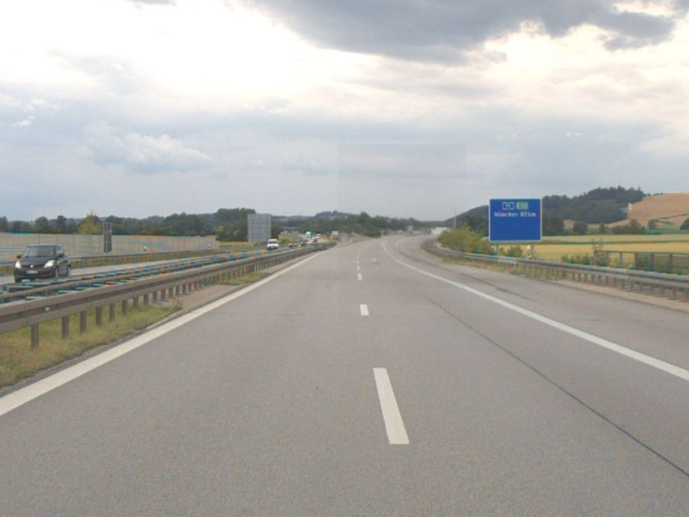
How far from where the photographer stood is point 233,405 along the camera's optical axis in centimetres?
1231

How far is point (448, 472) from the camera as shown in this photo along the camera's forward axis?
8.89 meters

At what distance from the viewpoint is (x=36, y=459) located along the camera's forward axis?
9.19 meters

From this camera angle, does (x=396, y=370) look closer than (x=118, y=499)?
No

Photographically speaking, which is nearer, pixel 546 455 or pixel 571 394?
pixel 546 455

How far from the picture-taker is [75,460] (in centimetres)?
923

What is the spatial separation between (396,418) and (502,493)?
11.1 feet

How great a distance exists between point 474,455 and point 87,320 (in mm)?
12739

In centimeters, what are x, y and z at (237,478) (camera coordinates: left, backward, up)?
(70, -859, -137)

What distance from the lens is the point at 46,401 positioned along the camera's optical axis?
1245cm

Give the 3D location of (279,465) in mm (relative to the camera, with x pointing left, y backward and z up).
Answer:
(452, -9078, -1358)

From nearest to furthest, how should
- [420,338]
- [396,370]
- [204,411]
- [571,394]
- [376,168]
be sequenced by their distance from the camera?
[204,411] → [571,394] → [396,370] → [420,338] → [376,168]

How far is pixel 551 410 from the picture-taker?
12264mm

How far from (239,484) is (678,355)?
38.3 feet

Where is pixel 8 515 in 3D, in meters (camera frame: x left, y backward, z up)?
(1.89, -7.42, -1.38)

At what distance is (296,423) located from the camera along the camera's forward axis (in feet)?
36.7

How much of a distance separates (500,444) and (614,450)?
0.86 metres

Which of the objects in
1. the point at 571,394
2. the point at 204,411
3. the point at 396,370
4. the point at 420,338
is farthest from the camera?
the point at 420,338

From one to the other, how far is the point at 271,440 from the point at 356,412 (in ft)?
6.33

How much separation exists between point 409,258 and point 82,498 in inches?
1624

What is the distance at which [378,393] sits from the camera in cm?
1347

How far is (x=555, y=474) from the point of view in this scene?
349 inches

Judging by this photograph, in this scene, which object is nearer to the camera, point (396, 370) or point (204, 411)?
point (204, 411)
